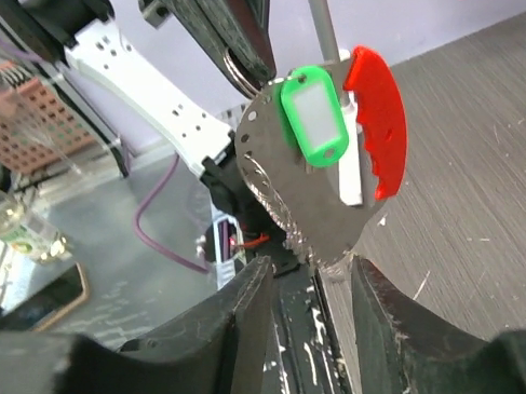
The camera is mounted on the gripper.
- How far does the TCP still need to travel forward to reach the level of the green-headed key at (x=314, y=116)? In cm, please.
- About 5.1 centimetres
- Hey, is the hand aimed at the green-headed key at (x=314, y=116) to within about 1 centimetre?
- No
